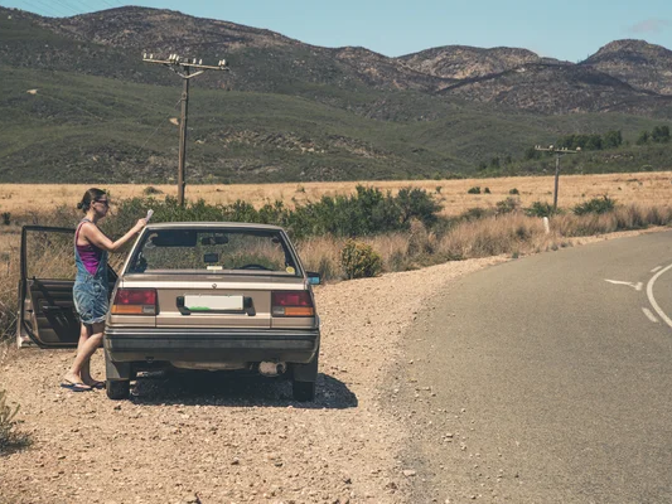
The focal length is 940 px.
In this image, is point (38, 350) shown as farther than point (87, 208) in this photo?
Yes

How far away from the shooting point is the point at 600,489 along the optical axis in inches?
239

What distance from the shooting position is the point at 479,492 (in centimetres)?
601

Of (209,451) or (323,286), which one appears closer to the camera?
(209,451)

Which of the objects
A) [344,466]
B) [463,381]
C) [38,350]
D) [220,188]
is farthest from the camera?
[220,188]

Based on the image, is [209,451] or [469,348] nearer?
[209,451]

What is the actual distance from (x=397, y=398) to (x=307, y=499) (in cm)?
338

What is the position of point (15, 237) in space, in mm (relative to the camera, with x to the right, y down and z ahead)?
(-9804, -444, 28859)

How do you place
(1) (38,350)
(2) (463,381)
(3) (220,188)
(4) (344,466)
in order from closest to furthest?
1. (4) (344,466)
2. (2) (463,381)
3. (1) (38,350)
4. (3) (220,188)

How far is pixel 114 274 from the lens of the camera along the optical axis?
31.2ft

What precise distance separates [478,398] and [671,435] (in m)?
1.94

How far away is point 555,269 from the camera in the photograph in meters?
22.9

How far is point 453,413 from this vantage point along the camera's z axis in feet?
27.2

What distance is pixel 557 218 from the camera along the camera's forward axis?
37.3 meters

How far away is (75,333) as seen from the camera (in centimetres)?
931

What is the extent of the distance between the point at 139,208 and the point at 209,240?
1612 cm

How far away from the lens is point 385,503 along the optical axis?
5.71m

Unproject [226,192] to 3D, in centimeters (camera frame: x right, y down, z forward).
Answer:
(-833, -455, 7148)

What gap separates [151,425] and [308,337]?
1.45 metres

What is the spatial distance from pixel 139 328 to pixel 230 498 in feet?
7.97

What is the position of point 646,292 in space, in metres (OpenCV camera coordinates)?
(6.13, 0.81, 18.58)

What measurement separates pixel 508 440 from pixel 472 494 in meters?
1.48

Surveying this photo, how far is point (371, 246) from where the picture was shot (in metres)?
23.4
